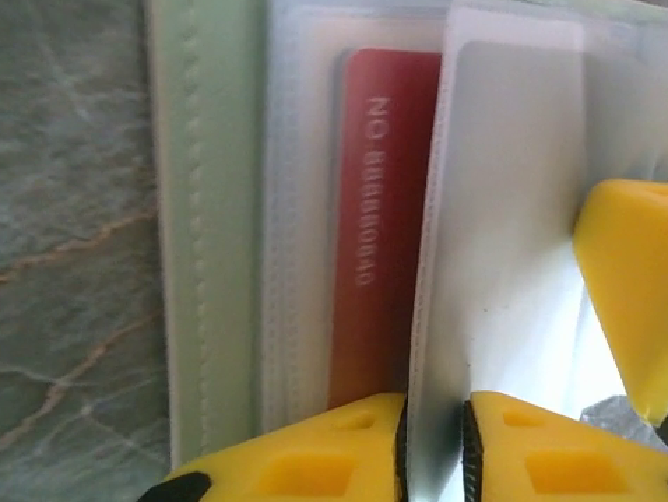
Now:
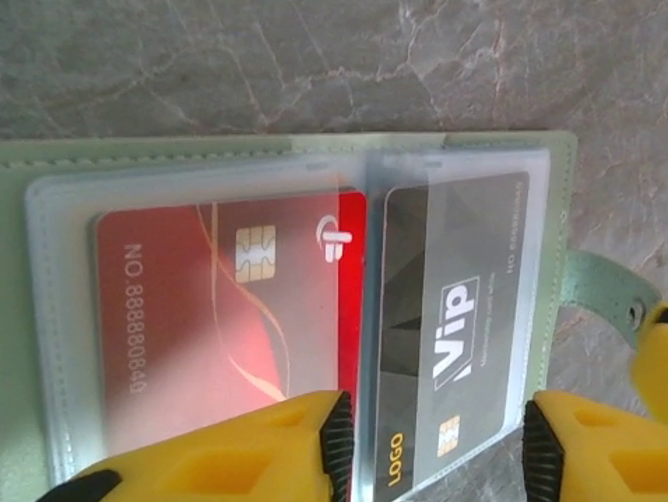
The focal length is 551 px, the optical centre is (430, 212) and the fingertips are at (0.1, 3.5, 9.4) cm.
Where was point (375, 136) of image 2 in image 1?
[631, 3]
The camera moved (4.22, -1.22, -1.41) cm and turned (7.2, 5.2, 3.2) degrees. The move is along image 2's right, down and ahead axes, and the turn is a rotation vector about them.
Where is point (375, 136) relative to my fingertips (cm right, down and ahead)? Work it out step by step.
Match in image 1: (631, 3)
Lens distortion: small
With the camera's turn undone = (631, 3) rotated by (-7.2, -5.2, -3.2) degrees = (560, 75)
Disparity in x = 560 - 375 = 185 px
Pixels from centre = 560 - 430 = 130 px
Depth = (focal length * move right - pixels from centre * move ahead) / disparity = (551 * 4.22 - 130 * (-1.41)) / 185 = (2325.22 - (-183.3)) / 185 = 2508.52 / 185 = 13.6 cm
Right of the camera = (x - centre x) * depth / focal length = (375 - 430) * 13.6 / 551 = -1.4 cm
Down from the camera = (y - centre y) * depth / focal length = (136 - 212) * 13.6 / 551 = -1.9 cm
Offset = (right, down, depth) - fingertips = (-1.4, -1.9, 13.6) - (0.1, 3.5, 9.4) = (-1.5, -5.4, 4.2) cm
Would closing now pinch that exact spot? no
